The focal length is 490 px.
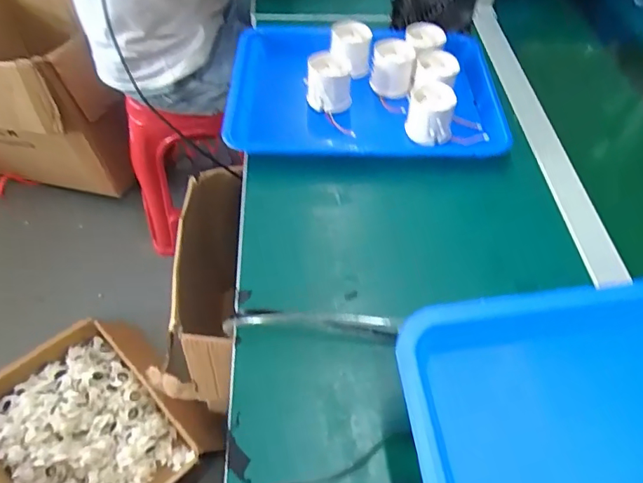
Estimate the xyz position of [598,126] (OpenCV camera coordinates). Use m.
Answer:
(0.797, -0.330, 1.341)

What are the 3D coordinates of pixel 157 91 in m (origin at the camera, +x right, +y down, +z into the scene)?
(-0.318, -0.294, 0.991)

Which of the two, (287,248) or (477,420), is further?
(287,248)

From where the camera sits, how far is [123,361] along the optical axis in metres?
1.14

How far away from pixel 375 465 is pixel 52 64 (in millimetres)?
1201

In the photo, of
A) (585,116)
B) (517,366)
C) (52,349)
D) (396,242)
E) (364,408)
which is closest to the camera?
(517,366)

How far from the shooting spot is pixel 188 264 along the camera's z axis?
103.9 centimetres

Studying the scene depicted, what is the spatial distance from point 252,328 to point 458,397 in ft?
0.61

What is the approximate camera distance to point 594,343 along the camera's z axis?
1.169 ft

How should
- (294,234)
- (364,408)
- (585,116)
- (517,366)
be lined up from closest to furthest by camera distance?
(517,366)
(364,408)
(294,234)
(585,116)

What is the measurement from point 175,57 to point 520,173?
676mm

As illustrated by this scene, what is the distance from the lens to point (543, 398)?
36.6cm

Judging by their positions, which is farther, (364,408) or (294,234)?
(294,234)

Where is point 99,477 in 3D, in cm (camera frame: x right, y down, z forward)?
(-43.3, 46.3, 102.5)

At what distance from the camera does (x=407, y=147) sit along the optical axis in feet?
1.88

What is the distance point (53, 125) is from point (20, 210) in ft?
1.32

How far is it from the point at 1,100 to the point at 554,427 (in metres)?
1.31

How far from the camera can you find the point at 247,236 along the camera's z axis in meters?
0.67

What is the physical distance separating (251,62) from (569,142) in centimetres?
113.3

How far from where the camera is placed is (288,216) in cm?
63.0

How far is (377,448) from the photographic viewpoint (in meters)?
0.39

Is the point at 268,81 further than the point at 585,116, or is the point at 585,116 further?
the point at 585,116

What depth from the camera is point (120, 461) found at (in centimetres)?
103.3
